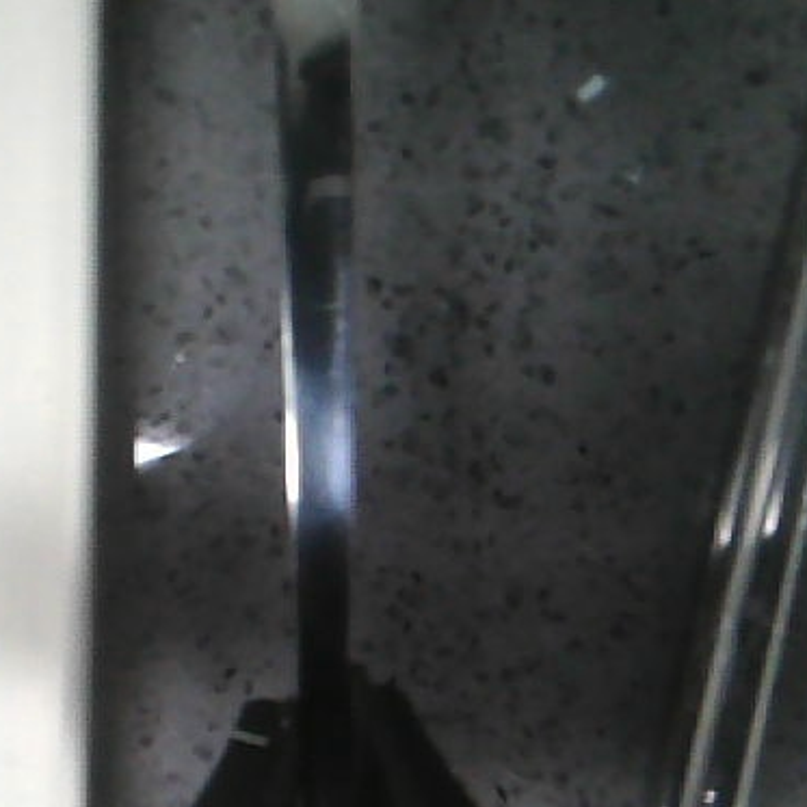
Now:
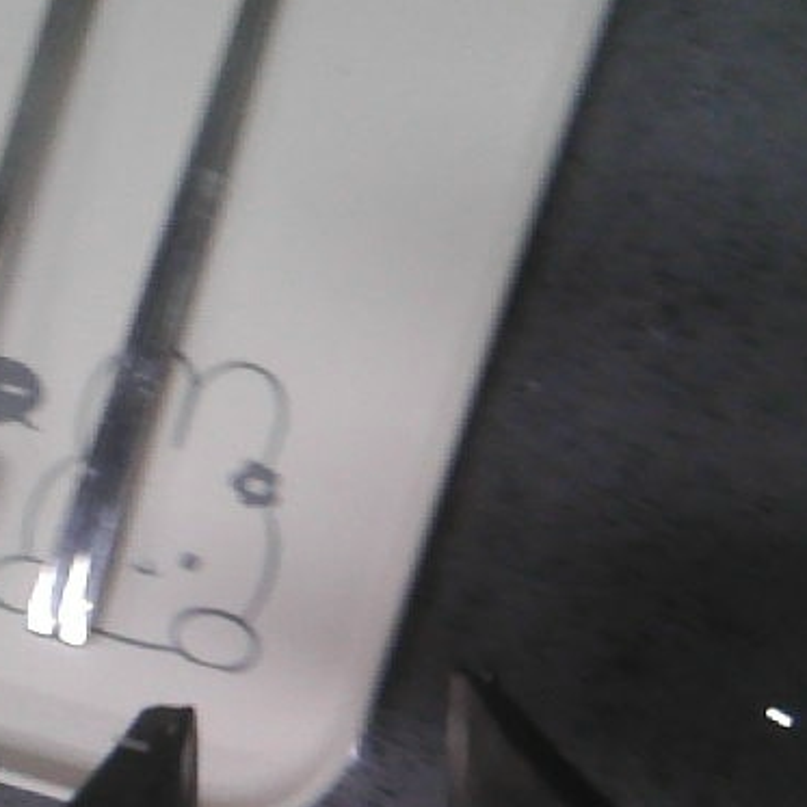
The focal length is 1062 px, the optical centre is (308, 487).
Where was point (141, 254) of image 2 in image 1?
out of view
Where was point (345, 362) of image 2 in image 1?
out of view
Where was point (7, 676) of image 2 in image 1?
out of view
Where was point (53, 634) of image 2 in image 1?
out of view
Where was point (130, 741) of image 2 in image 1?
on the gripper
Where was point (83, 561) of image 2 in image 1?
out of view
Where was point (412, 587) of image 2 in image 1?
out of view
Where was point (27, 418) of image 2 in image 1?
out of view
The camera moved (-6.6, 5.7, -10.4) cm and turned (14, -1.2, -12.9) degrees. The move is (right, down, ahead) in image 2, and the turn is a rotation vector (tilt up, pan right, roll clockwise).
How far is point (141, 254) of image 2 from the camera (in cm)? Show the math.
Match in image 1: out of view, so can't triangulate
Depth ≈ 25.2 cm
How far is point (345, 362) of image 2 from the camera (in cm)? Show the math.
Match in image 1: out of view, so can't triangulate
Depth ≈ 24.8 cm
